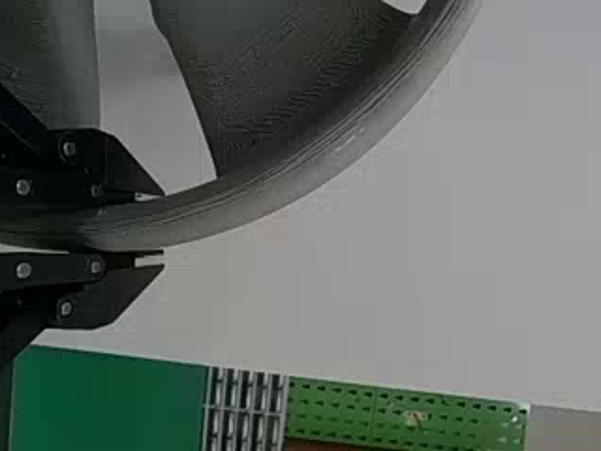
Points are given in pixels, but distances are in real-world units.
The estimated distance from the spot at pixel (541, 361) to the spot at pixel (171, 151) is three hundred eighty-six millimetres.
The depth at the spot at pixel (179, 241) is one hundred twenty-four millimetres.
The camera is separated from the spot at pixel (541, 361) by three hundred fifty-four millimetres.
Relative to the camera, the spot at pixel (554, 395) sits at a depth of three hundred fifty-four millimetres.
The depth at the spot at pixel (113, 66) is three hundred sixty-nine millimetres.
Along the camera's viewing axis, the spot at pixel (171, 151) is three hundred sixty-nine millimetres out.
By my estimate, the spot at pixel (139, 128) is three hundred seventy millimetres from the camera.
